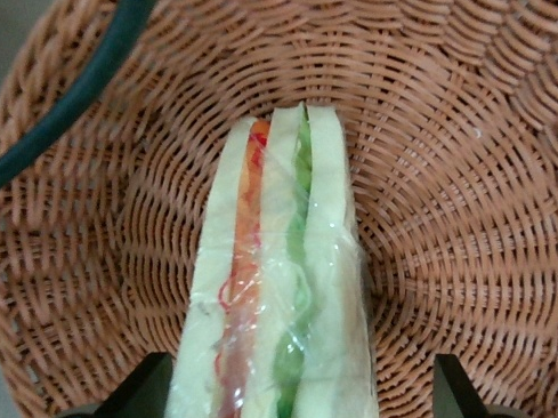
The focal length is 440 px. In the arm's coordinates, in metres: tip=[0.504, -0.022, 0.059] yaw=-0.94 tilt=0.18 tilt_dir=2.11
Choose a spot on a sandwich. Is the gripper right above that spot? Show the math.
Sandwich: at (275, 315)
Where the gripper would land: (306, 360)
Offset right in the image ≈ 0.000 m
Offset up in the image ≈ 0.029 m
Image right, in the arm's axes = (cos(yaw), sin(yaw)) = (cos(-0.94), sin(-0.94)) = (0.590, -0.808)
Image up, in the arm's axes = (-sin(yaw), cos(yaw)) = (0.808, 0.590)
Move = offset right * image right + offset up * image up = 0.000 * (0.590, -0.808) + 0.029 * (0.808, 0.590) = (0.023, 0.017) m
Goal = tip + move = (0.504, -0.022) + (0.023, 0.017) = (0.527, -0.005) m
Length of the move = sqrt(0.023^2 + 0.017^2) = 0.029 m
Lined up (within 0.02 m)? 0.029 >= 0.02, so no
